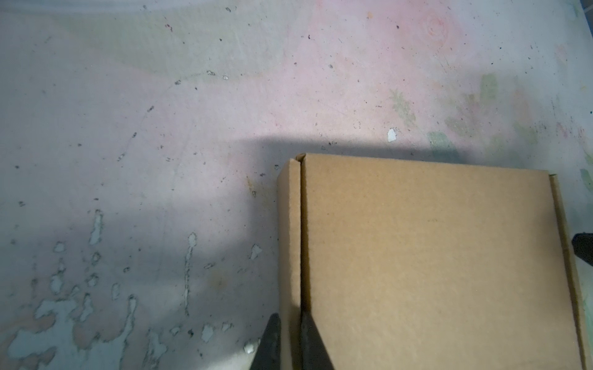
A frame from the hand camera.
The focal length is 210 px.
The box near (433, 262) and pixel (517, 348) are 8 centimetres apart.
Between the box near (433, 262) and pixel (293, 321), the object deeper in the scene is the box near (433, 262).
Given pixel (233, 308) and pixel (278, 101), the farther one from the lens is pixel (278, 101).
